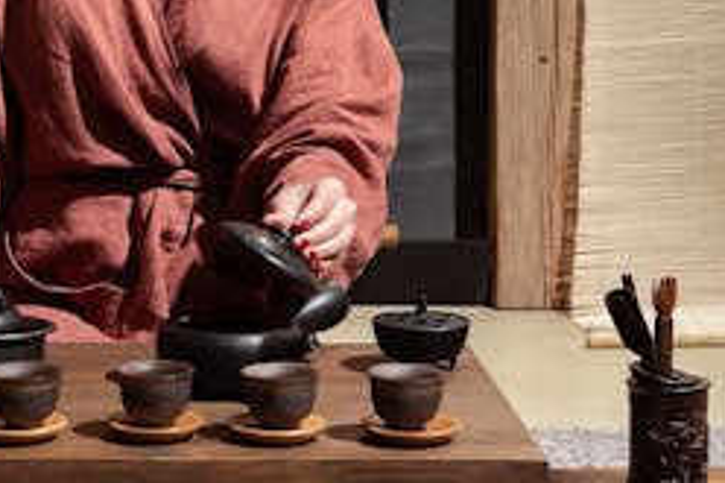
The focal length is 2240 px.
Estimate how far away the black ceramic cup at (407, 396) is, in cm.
243.9
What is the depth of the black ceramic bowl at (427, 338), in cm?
276.8
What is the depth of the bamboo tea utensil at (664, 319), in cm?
245.8
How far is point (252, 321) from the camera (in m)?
2.629
